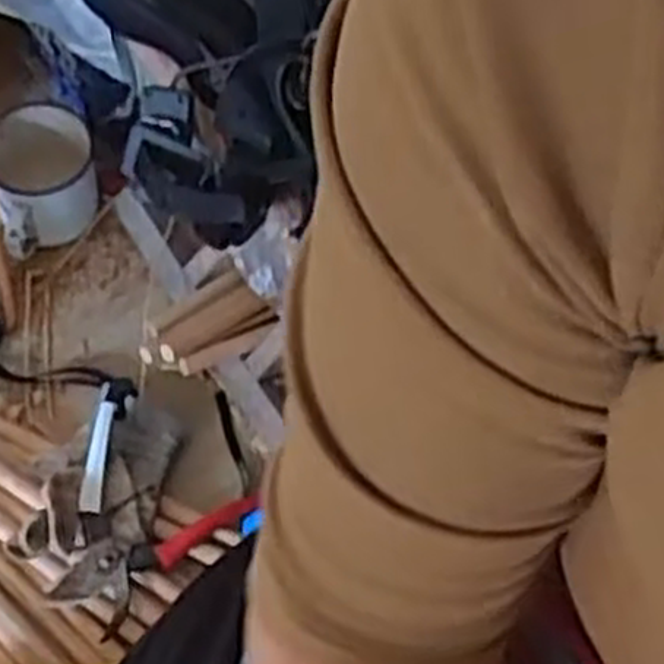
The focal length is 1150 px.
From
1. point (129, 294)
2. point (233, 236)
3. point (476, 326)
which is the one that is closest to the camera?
point (476, 326)

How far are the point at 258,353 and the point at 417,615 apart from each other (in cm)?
60.4

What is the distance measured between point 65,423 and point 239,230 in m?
0.329

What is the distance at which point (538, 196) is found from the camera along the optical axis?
0.206 meters

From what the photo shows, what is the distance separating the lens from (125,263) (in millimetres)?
976

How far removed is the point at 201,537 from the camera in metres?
0.851

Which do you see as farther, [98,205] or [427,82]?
[98,205]

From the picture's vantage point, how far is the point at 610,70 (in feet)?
0.601

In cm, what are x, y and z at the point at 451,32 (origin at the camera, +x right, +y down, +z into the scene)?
(2.1, -5.3, 20.2)

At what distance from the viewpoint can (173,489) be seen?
88.9 centimetres

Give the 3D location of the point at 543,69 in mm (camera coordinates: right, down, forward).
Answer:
(35, -43, 192)

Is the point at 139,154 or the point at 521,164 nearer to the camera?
the point at 521,164

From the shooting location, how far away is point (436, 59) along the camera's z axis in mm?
208

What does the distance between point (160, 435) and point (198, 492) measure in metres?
0.053

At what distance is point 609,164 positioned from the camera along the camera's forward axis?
0.633 feet

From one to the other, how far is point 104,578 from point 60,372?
0.187m

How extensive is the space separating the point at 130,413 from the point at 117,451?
0.113 feet

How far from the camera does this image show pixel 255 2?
72.8 centimetres

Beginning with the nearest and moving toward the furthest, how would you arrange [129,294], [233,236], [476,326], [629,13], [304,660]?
[629,13] < [476,326] < [304,660] < [233,236] < [129,294]

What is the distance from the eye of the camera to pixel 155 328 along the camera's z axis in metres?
0.901

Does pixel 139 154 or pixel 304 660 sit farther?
pixel 139 154

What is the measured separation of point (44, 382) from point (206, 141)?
0.308m

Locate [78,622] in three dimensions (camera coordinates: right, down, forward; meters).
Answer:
(-0.180, 0.206, 0.811)
